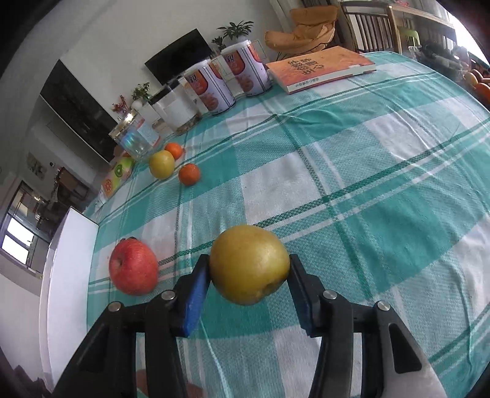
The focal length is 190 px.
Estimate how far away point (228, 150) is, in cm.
27.1
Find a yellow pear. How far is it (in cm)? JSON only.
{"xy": [250, 265], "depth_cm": 9.4}
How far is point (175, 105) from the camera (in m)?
0.335
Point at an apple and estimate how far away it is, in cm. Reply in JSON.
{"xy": [133, 267], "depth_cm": 16.6}
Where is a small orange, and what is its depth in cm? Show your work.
Pixel: (189, 174)
Edges: (186, 164), (193, 185)
Size in the image = sqrt((193 - 186)^2 + (185 - 164)^2) = 22 px
True size: about 3.1 cm
Distance = focal length * true size / size in the image = 190 * 3.1 / 22 = 26.8 cm
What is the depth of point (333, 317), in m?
0.060
